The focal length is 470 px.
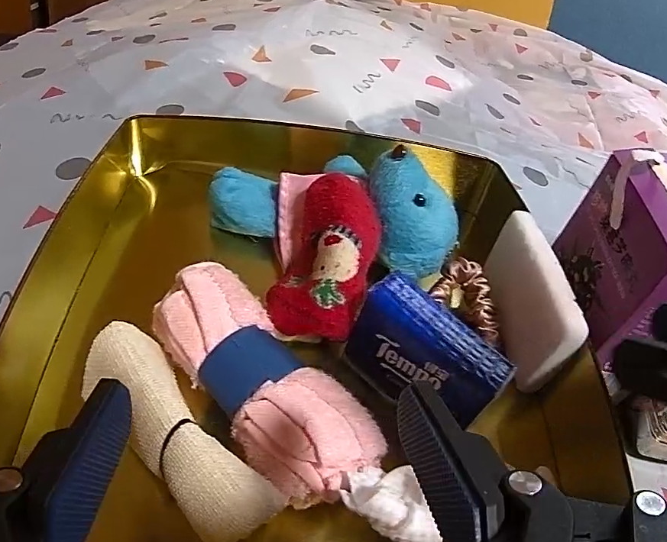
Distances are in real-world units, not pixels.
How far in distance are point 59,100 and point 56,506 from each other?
0.46 metres

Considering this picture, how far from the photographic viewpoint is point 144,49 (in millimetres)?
479

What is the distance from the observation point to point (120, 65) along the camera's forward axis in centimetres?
44.7

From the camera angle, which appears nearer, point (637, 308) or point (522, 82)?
point (637, 308)

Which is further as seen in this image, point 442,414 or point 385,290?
point 385,290

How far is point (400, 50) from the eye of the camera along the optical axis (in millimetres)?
582

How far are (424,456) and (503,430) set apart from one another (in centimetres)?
16.3

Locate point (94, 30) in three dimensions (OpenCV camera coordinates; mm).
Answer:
(-347, -364, 569)

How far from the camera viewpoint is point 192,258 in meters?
0.28

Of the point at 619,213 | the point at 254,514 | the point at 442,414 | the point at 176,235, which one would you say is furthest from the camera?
the point at 176,235

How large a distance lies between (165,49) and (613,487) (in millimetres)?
571

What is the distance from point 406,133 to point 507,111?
0.842 feet

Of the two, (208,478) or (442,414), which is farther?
(208,478)

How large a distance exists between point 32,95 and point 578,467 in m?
0.56

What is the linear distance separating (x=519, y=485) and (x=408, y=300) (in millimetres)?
136

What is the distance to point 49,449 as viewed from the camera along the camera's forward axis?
7.5 cm

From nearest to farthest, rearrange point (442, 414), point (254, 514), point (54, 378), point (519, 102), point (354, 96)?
point (442, 414) < point (254, 514) < point (54, 378) < point (354, 96) < point (519, 102)

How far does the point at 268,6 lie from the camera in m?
0.63

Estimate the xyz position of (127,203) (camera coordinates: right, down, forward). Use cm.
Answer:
(-14.4, -4.8, 30.7)

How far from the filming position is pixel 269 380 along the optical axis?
0.19m

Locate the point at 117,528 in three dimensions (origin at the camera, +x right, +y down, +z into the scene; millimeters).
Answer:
(-88, 112, 163)

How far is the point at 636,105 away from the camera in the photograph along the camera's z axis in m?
0.64

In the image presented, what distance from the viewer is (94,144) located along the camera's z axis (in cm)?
35.5
